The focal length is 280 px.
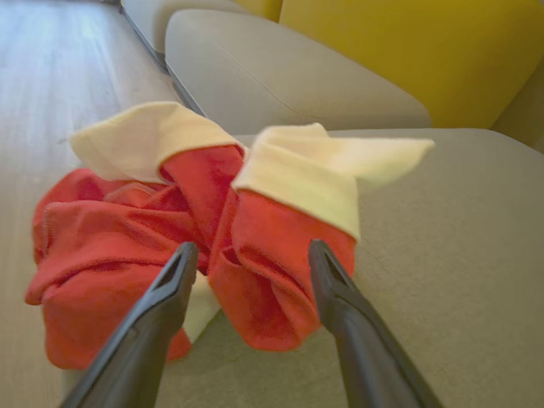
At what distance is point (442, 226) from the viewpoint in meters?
0.39

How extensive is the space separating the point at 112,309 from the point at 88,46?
211.5 cm

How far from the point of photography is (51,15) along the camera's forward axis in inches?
79.59

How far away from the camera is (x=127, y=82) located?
4.502 ft

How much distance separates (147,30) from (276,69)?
1285 millimetres

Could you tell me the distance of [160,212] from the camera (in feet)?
0.59

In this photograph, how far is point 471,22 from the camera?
2.897 feet

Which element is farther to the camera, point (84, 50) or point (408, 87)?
point (84, 50)

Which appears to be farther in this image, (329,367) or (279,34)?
(279,34)

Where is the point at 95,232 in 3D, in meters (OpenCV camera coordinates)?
(-0.116, 0.019, 0.175)

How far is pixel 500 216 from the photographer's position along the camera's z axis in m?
0.45

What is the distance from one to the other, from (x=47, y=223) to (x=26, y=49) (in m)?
1.94

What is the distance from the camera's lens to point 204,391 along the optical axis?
0.18m

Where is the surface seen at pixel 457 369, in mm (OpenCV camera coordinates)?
(155, 138, 243)

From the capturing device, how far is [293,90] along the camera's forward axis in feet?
2.34

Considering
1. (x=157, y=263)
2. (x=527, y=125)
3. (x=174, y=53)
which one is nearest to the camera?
(x=157, y=263)

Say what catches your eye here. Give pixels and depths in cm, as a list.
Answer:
- clothing [114,244]: 16.7 cm

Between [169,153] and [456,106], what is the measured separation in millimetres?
1093
